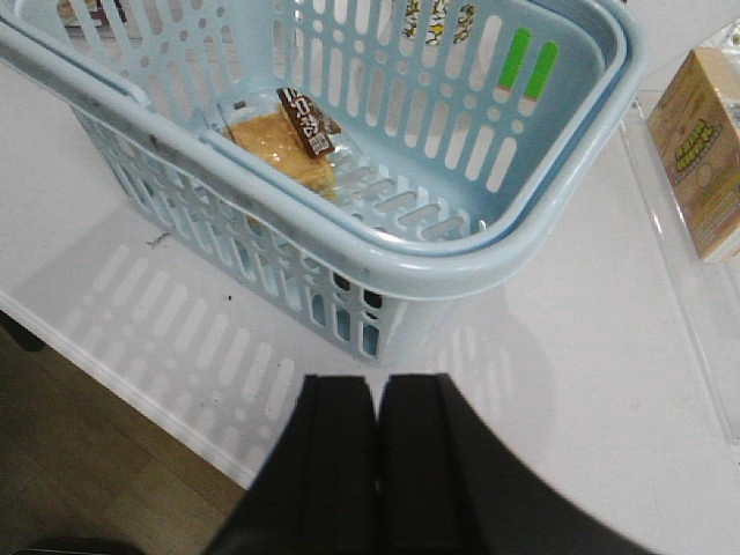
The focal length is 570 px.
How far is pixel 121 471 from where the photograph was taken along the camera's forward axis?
110.4 cm

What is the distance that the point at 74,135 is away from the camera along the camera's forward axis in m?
0.480

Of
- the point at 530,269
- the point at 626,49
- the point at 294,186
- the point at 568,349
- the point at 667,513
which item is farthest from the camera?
the point at 530,269

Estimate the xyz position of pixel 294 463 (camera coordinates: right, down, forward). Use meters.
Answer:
(-0.011, 0.030, 0.085)

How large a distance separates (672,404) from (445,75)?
0.893 ft

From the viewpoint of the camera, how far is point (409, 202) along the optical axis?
0.458 meters

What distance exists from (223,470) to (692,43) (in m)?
0.614

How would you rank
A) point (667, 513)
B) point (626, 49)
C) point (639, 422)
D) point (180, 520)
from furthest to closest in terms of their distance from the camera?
point (180, 520)
point (639, 422)
point (667, 513)
point (626, 49)

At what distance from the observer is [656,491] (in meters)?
0.358

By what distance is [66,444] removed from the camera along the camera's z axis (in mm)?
1123

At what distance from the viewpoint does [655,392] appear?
394 millimetres

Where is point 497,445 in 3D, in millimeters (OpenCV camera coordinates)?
(20, 27, 86)

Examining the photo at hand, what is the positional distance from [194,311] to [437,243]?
0.784ft

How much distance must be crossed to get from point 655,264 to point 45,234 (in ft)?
1.530

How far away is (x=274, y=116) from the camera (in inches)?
16.59

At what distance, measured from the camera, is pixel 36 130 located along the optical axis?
1.576 feet

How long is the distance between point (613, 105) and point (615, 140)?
27.9 centimetres

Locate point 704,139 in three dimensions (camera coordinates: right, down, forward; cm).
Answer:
(26.1, -9.6, 44.3)

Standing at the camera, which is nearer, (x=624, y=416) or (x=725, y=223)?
(x=624, y=416)

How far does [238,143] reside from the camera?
418 mm

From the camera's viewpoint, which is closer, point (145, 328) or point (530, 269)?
point (145, 328)

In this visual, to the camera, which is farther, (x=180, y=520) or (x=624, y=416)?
(x=180, y=520)

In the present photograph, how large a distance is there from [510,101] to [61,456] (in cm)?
111.0
